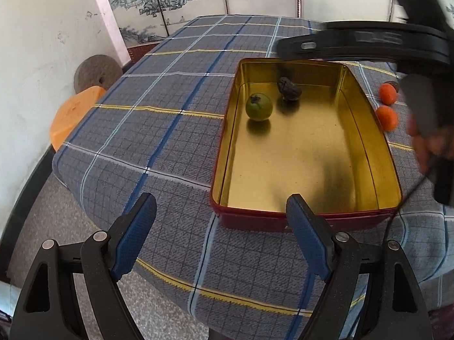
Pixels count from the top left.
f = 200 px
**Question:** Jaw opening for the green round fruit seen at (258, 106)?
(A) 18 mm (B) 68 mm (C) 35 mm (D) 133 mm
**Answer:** C

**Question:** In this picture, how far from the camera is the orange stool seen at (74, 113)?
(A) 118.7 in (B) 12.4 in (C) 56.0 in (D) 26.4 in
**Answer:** D

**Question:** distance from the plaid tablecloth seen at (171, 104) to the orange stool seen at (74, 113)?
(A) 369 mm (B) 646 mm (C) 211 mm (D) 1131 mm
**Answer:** B

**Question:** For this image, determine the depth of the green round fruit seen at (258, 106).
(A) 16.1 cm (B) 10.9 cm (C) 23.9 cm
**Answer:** C

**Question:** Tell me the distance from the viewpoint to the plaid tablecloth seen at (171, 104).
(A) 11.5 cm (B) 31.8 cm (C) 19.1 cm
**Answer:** B

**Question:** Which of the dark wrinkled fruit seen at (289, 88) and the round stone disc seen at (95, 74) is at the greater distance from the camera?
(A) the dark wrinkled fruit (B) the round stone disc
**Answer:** B

